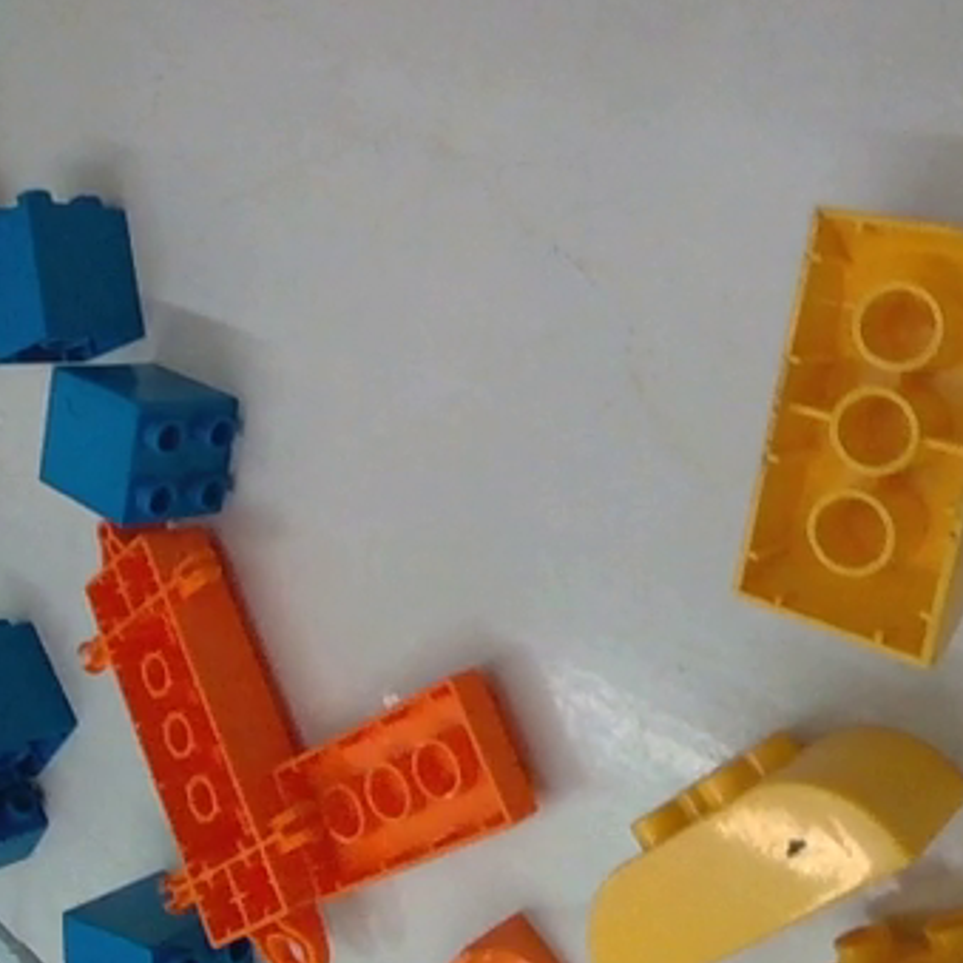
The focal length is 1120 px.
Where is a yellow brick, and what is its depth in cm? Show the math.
Pixel: (918, 316)
Endpoints: (847, 635), (938, 224)
Size in pixels = √((938 - 847)² + (635 - 224)²) = 421 px
Actual size ≈ 6.3 cm
Distance from the camera = focal length · actual size / size in pixels = 1120 · 6.3 / 421 = 16.8 cm
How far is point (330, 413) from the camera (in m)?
0.270
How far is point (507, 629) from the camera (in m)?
0.237
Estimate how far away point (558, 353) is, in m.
0.228
